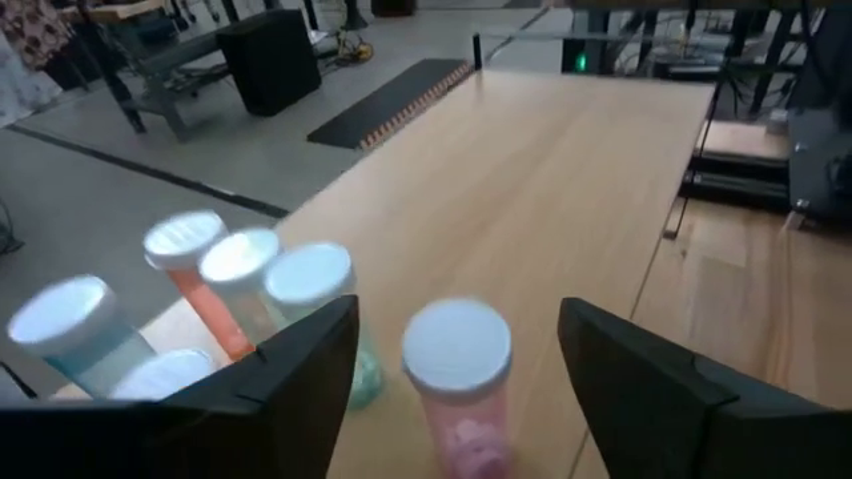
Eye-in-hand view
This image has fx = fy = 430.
The camera sees the white cap near [63, 314] at a depth of 5.0 inches.
Lining my fingers up with the white cap near [63, 314] takes a sideways move of 4.7 inches left.
From the end effector fingertips to the pink bottle near [457, 339] it is 0.4 inches.
